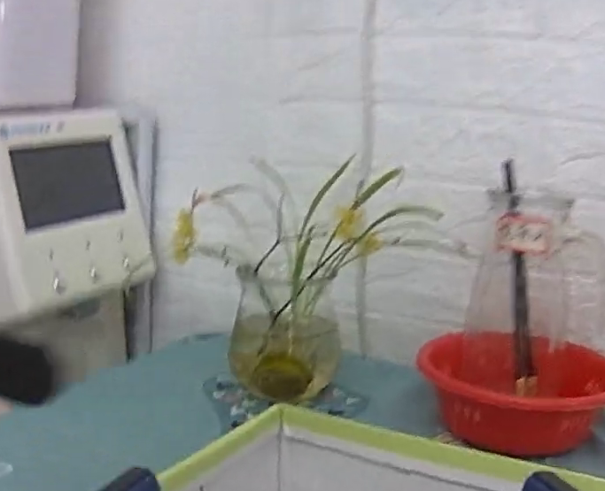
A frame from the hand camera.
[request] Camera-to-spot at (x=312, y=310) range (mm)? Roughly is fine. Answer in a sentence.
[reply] Measured from the camera, the spot at (x=312, y=310) is 632 mm away.
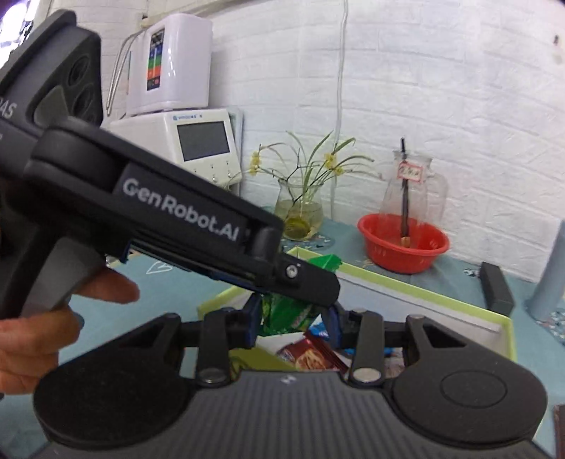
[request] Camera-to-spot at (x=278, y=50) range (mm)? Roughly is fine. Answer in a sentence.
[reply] Measured from the camera, the spot at (x=278, y=50) is 585 mm away.
